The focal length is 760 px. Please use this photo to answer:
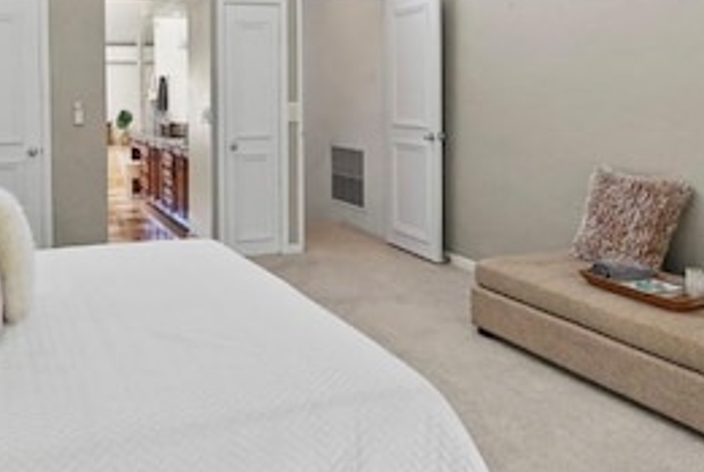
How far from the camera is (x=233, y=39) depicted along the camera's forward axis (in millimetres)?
5483

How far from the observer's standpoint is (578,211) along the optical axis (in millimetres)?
4774

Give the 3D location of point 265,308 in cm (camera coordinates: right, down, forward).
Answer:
(-27, 21, 236)

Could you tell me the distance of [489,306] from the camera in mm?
4208

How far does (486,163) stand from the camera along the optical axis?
542cm

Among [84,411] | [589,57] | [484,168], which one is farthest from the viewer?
[484,168]

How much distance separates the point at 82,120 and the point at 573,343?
3.44 m

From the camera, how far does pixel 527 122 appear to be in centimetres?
505

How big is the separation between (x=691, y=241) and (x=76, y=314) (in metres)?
3.15

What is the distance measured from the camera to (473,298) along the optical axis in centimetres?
434

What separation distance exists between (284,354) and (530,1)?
361 cm

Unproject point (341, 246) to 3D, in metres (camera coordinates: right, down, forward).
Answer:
(-0.12, 0.05, 6.36)

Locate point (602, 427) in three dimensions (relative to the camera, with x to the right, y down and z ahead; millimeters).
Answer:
(946, 711, 3327)

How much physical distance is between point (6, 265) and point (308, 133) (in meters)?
5.61

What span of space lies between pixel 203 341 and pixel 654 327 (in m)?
2.03

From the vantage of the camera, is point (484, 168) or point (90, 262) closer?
point (90, 262)

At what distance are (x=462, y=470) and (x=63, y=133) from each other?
13.5ft

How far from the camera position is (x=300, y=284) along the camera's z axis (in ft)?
17.1

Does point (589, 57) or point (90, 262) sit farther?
point (589, 57)

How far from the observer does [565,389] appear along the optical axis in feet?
12.0

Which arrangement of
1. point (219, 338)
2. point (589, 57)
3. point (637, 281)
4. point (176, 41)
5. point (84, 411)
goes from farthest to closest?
1. point (176, 41)
2. point (589, 57)
3. point (637, 281)
4. point (219, 338)
5. point (84, 411)

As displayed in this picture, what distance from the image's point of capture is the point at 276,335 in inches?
84.3

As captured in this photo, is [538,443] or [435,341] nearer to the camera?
[538,443]
